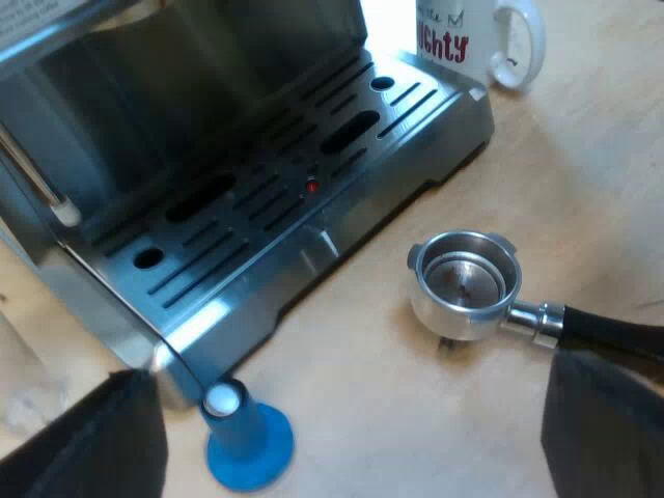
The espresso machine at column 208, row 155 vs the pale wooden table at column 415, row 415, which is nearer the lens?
pale wooden table
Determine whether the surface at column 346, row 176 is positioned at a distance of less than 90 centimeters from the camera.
yes
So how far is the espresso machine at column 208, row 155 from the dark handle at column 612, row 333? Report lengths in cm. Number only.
29.2
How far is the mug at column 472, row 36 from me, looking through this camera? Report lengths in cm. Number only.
50.9
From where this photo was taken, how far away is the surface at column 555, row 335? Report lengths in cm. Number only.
35.9
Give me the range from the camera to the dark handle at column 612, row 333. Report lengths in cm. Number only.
35.6
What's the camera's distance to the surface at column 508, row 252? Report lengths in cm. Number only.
36.1
